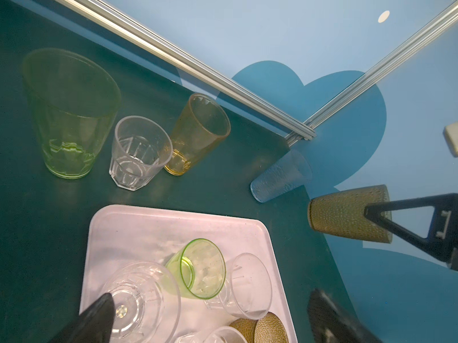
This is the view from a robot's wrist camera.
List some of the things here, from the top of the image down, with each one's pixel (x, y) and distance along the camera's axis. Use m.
- clear plastic cup: [141, 147], 0.306 m
- green plastic cup: [87, 148], 0.226 m
- clear plastic cup: [292, 170], 0.426 m
- white tray: [119, 235], 0.279 m

